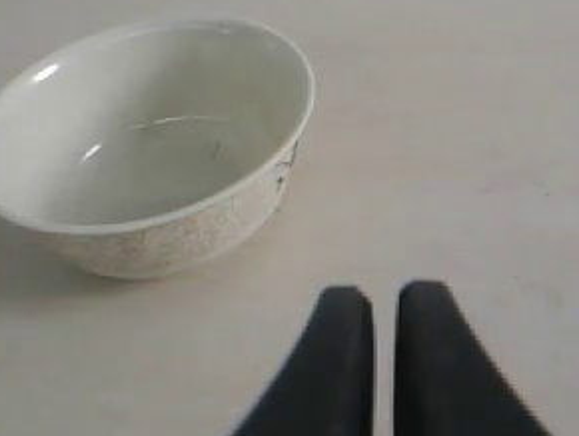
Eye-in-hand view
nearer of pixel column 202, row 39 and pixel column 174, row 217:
pixel column 174, row 217
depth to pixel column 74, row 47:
405 millimetres
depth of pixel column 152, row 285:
373 millimetres
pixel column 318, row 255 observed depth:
370 millimetres
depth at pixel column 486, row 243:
359 millimetres
